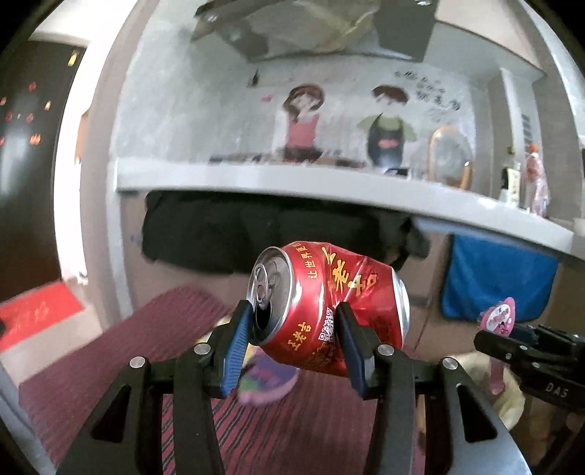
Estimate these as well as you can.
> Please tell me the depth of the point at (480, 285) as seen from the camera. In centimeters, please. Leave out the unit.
32
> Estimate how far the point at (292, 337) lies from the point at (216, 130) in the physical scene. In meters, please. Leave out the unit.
1.20
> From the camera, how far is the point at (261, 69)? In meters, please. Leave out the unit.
0.90
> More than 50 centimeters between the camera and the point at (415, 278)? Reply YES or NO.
NO
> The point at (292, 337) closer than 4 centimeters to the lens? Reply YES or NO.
NO
